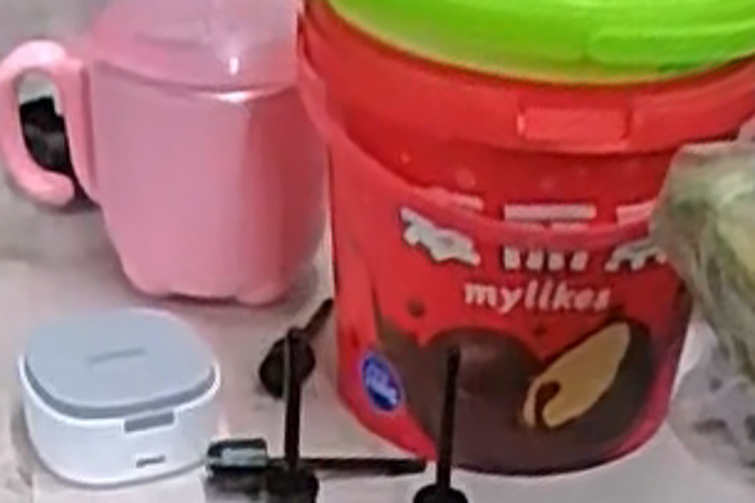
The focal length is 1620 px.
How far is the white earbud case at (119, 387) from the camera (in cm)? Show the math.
Opposite edges: (18, 380), (221, 380)
Real span ≈ 5.9 cm
Apparent span = 221 - 18 = 203 px
Depth = focal length · real span / apparent span = 1620 · 5.9 / 203 = 47.1 cm
